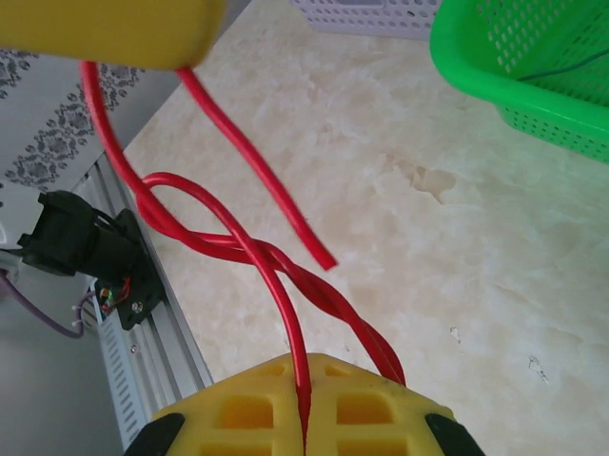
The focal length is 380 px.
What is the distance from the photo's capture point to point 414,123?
14.03 inches

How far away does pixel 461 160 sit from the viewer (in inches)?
12.43

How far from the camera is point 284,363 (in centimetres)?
8.5

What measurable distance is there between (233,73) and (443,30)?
0.397 metres

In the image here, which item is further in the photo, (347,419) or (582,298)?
(582,298)

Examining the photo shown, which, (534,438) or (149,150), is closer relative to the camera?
(534,438)

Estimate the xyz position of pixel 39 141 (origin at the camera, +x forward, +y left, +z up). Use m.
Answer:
(0.651, 0.466, 0.160)

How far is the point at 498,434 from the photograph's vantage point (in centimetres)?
23.0

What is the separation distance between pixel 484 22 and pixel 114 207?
568 mm

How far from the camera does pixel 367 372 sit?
8.0cm

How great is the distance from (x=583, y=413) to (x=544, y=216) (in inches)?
5.01

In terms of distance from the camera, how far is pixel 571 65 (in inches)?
11.23

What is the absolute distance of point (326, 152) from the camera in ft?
1.322

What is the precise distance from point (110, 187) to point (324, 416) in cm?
68.1

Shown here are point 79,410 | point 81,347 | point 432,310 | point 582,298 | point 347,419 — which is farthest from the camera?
point 81,347

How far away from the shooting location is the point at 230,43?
2.038 feet

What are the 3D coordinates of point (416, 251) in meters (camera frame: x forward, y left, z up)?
(0.306, -0.091, -0.016)

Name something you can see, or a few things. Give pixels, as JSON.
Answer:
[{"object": "cable", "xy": [247, 247]}]
